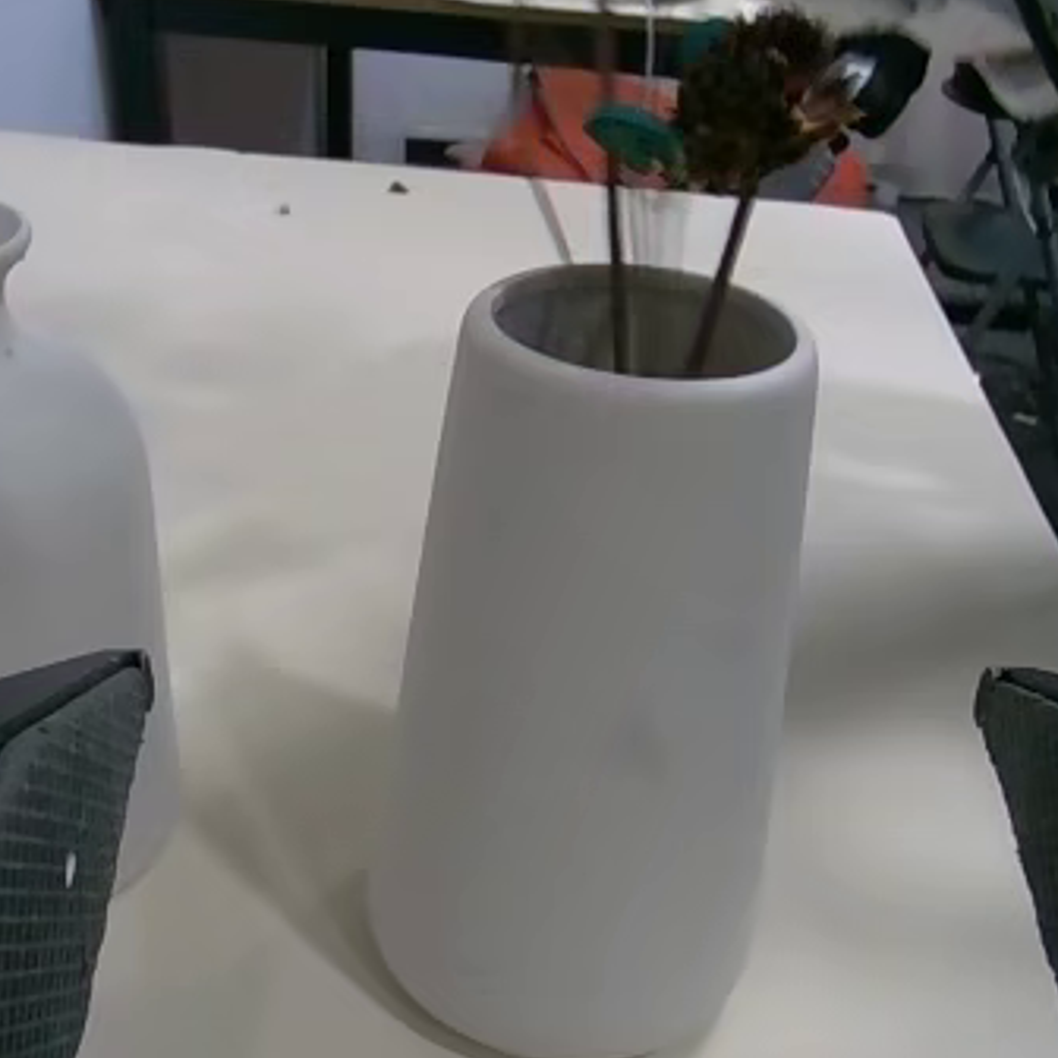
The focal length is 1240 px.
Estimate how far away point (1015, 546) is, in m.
0.440
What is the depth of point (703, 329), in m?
0.200
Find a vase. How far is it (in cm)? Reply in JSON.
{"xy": [602, 615], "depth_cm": 19.3}
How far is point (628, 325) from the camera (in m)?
0.210
